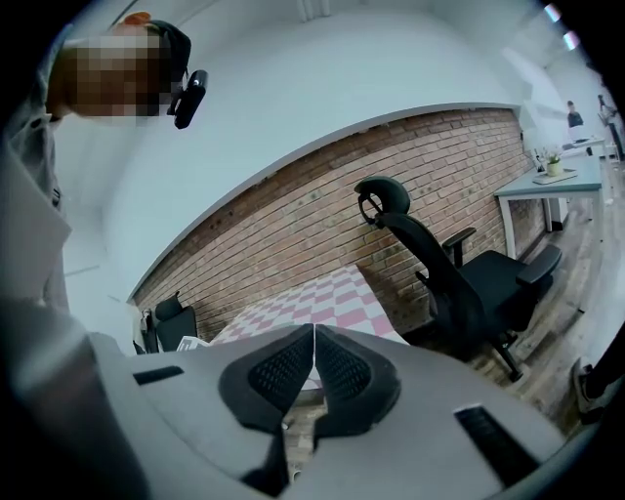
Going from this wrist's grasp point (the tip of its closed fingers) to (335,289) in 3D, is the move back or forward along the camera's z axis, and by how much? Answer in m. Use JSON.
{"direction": "forward", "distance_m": 0.505}

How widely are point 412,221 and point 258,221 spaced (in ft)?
2.696

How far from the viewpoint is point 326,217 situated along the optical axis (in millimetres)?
825

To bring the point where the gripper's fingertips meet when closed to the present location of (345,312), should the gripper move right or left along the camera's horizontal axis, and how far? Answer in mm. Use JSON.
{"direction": "right", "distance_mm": 102}

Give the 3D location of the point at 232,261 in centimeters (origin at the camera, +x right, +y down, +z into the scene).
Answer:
(-55.6, 7.3, 94.8)

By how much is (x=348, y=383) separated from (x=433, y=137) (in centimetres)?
125.6

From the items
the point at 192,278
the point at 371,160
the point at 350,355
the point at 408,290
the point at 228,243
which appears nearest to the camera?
the point at 350,355

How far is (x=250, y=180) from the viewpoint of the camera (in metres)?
0.737

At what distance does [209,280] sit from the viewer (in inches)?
39.60

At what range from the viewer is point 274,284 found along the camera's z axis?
0.931 metres

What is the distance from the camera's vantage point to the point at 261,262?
91.9 centimetres

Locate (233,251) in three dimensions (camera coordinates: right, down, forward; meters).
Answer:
(-0.540, 0.005, 0.935)

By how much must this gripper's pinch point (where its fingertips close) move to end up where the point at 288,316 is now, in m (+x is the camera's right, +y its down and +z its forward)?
(-0.091, 0.212, 0.452)

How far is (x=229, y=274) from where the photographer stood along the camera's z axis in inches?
38.18

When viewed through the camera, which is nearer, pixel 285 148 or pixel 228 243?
pixel 285 148

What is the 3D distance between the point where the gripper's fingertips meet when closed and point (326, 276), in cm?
73.2

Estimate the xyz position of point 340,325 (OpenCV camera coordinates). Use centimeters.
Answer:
(7.3, 20.2, 36.9)

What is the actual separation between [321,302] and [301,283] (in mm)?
365

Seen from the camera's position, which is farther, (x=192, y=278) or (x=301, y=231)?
(x=192, y=278)

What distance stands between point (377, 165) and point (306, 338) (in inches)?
36.62

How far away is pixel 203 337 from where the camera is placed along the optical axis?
1.139 metres

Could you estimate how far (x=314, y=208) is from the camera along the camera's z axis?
826 mm

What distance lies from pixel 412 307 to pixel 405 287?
16.4 cm

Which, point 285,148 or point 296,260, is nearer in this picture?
point 285,148

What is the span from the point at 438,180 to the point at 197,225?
1619 millimetres

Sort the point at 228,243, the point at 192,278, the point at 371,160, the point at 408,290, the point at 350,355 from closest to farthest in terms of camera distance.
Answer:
1. the point at 350,355
2. the point at 371,160
3. the point at 408,290
4. the point at 228,243
5. the point at 192,278

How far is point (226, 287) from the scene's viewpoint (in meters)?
0.991
